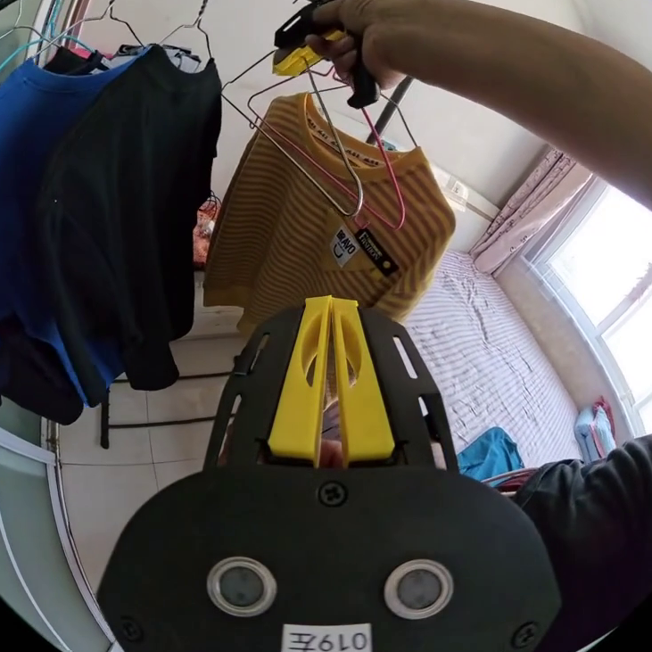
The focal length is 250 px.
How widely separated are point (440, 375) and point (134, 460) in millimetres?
1758

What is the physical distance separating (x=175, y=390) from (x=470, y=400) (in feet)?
5.805

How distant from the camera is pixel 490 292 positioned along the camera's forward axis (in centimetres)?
238.7

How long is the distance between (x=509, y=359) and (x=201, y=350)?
238.1cm

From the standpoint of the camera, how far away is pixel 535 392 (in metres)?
1.662

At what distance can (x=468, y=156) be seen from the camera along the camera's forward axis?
168.3 cm

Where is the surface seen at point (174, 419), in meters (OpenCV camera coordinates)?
(-0.894, 0.576, 1.297)

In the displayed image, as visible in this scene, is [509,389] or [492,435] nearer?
[492,435]

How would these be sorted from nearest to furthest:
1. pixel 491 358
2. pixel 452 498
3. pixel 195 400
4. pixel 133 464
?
1. pixel 452 498
2. pixel 133 464
3. pixel 195 400
4. pixel 491 358

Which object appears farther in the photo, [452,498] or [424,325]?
[424,325]

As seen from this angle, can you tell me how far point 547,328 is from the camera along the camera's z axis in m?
2.223

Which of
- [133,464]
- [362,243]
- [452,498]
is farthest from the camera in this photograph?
[133,464]

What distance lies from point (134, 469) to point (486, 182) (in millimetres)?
3630

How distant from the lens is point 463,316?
1.818 metres

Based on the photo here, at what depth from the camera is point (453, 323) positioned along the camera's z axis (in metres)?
1.687

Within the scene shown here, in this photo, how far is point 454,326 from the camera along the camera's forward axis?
1668 millimetres

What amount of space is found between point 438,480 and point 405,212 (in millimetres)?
465

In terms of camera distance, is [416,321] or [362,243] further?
[416,321]

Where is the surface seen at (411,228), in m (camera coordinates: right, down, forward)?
(0.160, -0.178, 0.430)

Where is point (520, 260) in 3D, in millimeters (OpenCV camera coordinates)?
(2394, -737, 2486)

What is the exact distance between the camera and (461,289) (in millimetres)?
2076

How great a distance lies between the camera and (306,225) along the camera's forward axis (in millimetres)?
603

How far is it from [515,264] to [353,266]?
121.11 inches
